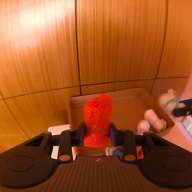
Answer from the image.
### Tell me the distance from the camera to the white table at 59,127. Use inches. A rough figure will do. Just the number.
13

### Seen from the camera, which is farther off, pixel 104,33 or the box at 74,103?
box at 74,103

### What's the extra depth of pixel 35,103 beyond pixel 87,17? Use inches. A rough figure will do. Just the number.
5

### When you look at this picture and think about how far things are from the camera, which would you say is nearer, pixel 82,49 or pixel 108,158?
pixel 108,158

